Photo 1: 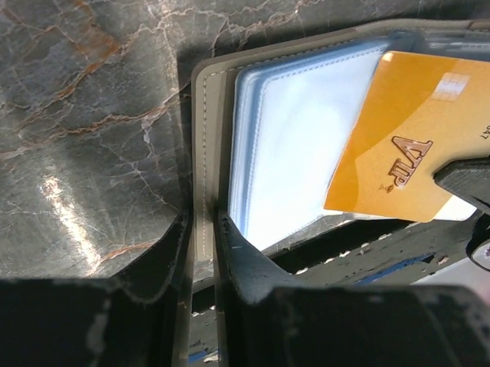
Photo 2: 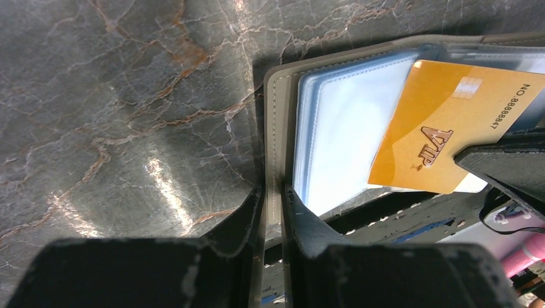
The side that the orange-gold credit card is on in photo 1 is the right.
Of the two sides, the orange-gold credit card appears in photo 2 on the right.
